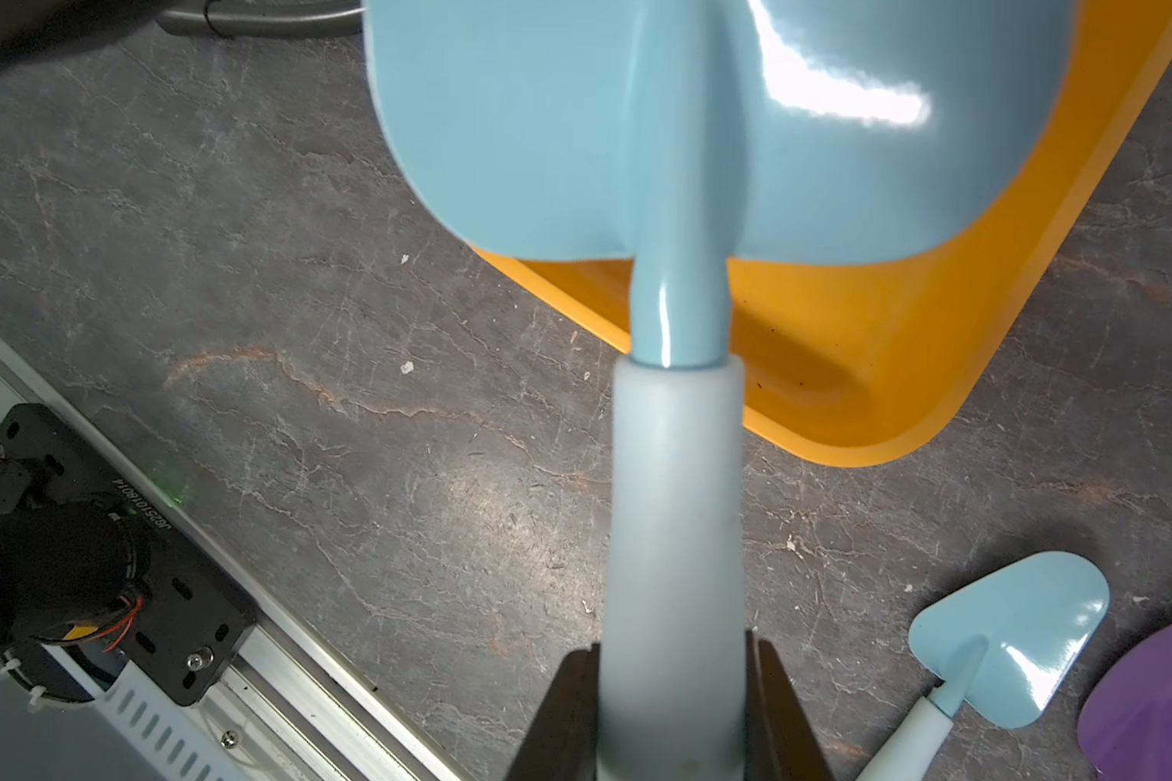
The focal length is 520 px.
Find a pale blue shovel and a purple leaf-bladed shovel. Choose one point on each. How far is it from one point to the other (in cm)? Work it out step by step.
Pale blue shovel: pixel (1001, 637), depth ≈ 26.1 cm
Purple leaf-bladed shovel: pixel (1170, 714), depth ≈ 25.5 cm
Gap across the image ≈ 8.6 cm
Depth gap = 26.1 - 25.5 = 0.6 cm
Total distance = √(gap across the image² + depth gap²) = √(8.6² + 0.6²) = 8.6 cm
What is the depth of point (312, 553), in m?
0.310
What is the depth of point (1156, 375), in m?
0.264
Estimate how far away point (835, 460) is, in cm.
21.1
